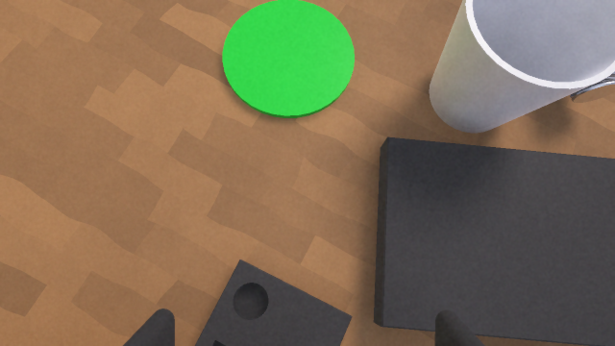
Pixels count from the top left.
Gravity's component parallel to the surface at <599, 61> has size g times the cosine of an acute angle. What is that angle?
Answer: Approximately 8°
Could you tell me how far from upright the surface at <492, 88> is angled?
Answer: Approximately 8°
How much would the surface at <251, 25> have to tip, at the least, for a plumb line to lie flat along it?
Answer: Approximately 90°
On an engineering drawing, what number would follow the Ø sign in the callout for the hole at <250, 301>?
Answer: Approximately 19mm
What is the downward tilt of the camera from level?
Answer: Approximately 74°
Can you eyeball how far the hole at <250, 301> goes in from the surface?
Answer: Approximately 8mm
